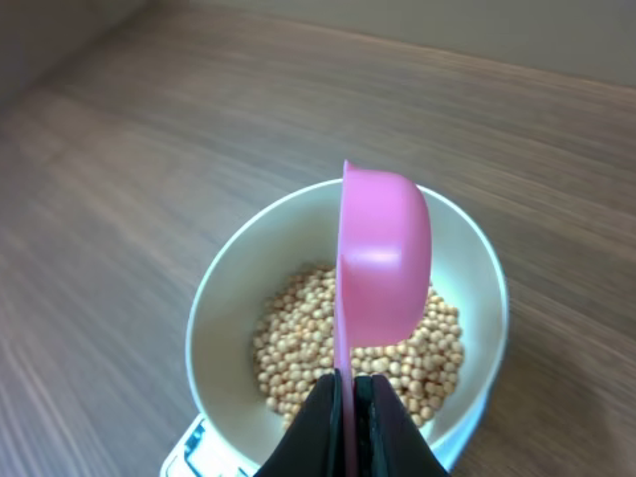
the spot at [351, 88] distance from lens = 492 mm
the spot at [76, 273] depth from viewpoint = 456 mm
the spot at [502, 392] distance from lens = 263 mm
camera depth of the spot at [280, 186] = 436 mm
depth excess of the spot at [58, 41] over the spot at [298, 256] = 473 mm
the spot at [615, 178] observed depth = 321 mm
real distance the spot at [298, 256] to the spot at [58, 41] = 727 mm
